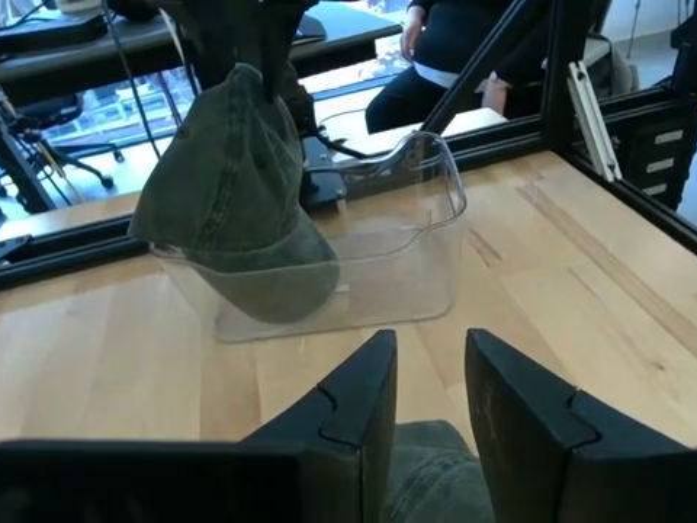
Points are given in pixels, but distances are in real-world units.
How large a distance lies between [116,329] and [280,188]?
238mm

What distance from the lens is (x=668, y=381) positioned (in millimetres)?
329

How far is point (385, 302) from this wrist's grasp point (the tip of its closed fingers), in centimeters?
32.0

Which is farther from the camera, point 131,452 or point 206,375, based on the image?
point 206,375

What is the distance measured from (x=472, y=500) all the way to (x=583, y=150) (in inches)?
19.73

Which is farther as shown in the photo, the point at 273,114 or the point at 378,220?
the point at 378,220

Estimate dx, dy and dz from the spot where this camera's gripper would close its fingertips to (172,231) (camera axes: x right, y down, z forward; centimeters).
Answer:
(-14.8, -4.2, 24.9)

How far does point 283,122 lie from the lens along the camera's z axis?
38.1 centimetres

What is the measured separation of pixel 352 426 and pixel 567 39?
2.017ft

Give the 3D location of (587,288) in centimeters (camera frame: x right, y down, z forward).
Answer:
(22.1, 2.5, 41.6)

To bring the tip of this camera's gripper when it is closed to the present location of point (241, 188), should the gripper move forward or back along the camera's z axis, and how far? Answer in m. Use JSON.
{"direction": "forward", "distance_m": 0.247}

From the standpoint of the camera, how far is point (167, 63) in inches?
34.02

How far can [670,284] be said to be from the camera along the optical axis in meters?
0.403

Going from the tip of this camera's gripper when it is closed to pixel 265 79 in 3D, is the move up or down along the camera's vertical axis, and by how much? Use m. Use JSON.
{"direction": "up", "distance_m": 0.154}

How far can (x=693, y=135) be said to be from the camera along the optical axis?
0.648 m

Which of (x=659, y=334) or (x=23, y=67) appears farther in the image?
(x=23, y=67)

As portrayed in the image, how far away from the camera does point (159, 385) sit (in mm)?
414

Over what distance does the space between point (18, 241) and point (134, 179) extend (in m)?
2.176

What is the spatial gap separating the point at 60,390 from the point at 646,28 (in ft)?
12.320

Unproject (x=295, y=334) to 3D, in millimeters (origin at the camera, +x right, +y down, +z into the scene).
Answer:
(-47, 67, 435)

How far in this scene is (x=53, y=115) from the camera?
8.281 ft

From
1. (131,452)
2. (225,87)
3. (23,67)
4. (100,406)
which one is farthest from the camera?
(23,67)

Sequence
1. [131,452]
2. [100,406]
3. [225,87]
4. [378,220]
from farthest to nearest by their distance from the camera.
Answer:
[378,220]
[100,406]
[225,87]
[131,452]

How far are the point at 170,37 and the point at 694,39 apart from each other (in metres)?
0.822

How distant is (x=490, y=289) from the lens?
438mm

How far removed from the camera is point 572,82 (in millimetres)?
558

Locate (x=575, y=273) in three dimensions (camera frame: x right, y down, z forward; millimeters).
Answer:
(219, 12, 434)
